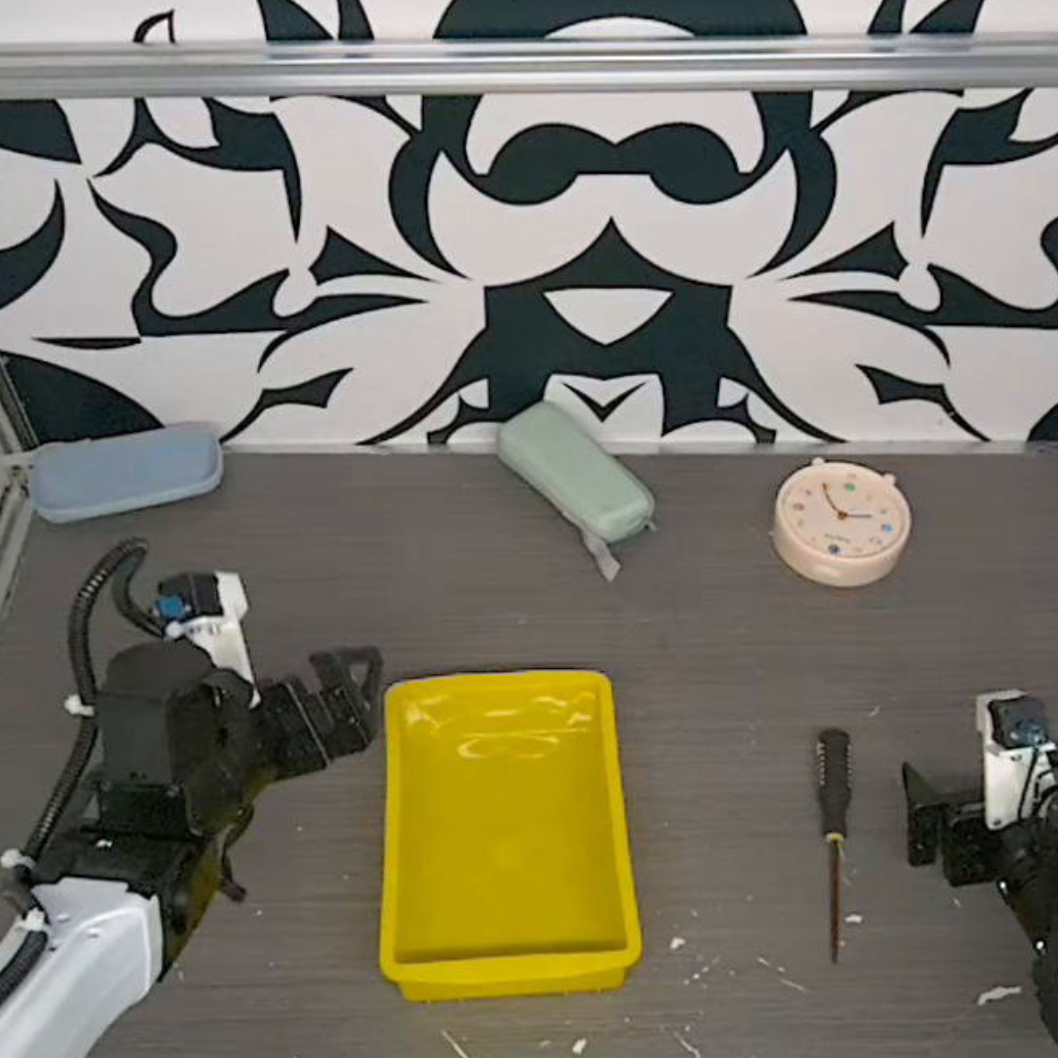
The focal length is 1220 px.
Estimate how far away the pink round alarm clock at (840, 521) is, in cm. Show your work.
Real span ≈ 13.6 cm
Edges: (768, 521), (913, 521)
Span in pixels = 913 - 768 = 145 px
Depth = focal length × real span / span in pixels = 1220 × 13.6 / 145 = 114.4 cm
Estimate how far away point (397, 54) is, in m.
0.970
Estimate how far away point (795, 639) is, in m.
1.128
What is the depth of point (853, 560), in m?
1.119
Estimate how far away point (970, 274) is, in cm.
113.1
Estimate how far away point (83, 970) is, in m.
0.554
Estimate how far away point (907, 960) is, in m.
0.906
